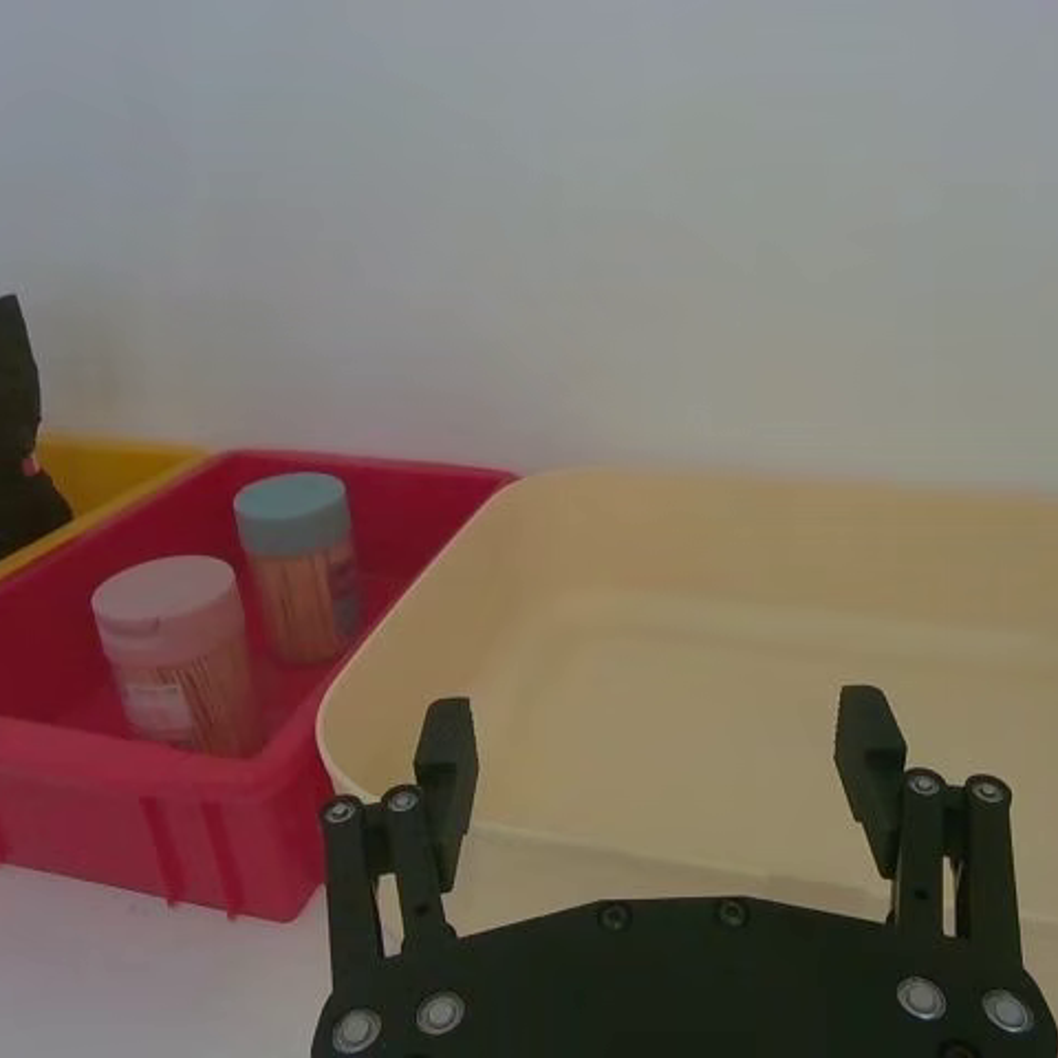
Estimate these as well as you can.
Q: Could you tell me how long the jar at pixel x=294, y=516 is in the real world in mm? No need to be exact.
A: 90
Q: Tell me the width of the jar at pixel x=294, y=516 in the real world. In mm, please. No need to be exact.
A: 44
